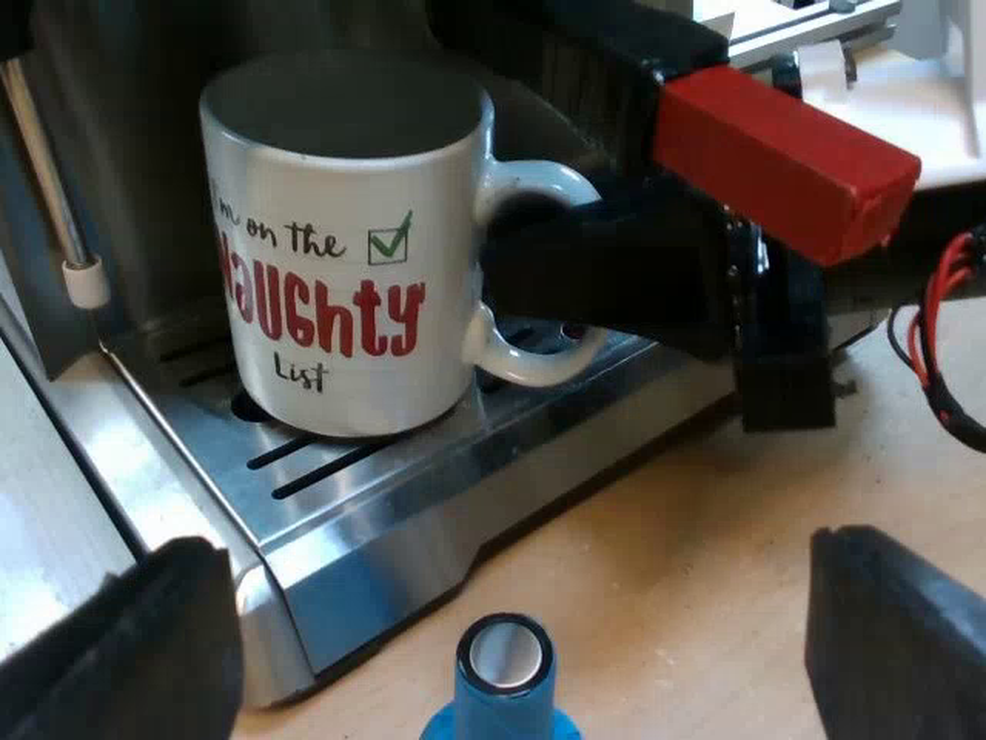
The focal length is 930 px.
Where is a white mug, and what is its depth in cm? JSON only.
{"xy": [347, 262], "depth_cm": 24.9}
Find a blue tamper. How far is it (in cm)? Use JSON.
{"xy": [504, 679], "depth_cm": 22.4}
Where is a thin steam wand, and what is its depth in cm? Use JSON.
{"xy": [62, 201], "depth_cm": 28.7}
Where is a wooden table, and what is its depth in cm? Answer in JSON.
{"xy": [694, 509], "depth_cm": 35.6}
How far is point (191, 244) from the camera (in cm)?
32.7
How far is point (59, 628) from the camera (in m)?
0.09
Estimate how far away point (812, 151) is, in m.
0.16
